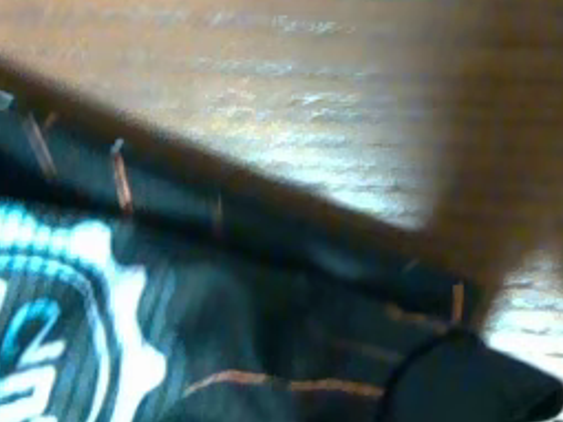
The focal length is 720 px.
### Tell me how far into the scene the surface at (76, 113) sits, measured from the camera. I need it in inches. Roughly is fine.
5in.

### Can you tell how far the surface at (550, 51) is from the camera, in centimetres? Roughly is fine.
11cm.

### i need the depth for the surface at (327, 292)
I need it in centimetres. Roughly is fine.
12cm.

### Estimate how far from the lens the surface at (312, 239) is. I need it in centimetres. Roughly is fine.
12cm.

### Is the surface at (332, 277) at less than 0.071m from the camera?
No.

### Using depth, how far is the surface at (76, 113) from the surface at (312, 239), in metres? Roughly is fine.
0.05m.

